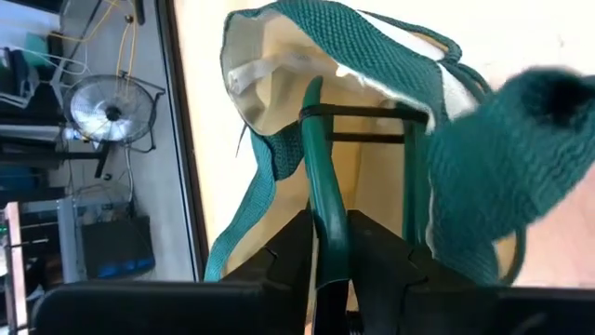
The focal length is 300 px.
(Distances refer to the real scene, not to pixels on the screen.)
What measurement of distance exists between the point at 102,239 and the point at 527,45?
2662 mm

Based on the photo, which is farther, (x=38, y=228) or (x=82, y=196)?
(x=82, y=196)

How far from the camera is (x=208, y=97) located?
38.3 centimetres

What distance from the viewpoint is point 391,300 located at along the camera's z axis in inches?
2.56

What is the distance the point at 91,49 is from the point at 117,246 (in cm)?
230.1

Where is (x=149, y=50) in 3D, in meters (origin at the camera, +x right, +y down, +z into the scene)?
(-1.180, -0.936, 2.333)

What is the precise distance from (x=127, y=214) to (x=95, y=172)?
906 mm

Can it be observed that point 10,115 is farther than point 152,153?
Yes

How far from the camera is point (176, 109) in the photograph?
418 mm

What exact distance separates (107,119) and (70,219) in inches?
35.29

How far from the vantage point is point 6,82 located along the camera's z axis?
3.194 meters

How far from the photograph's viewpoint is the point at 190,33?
0.407m

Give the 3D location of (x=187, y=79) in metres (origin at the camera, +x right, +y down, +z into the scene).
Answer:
(-0.157, -0.126, 0.416)

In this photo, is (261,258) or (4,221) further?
(4,221)

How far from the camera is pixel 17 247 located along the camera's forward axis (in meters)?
2.080

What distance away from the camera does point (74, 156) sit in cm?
293.3

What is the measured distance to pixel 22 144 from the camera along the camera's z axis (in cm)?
319.5

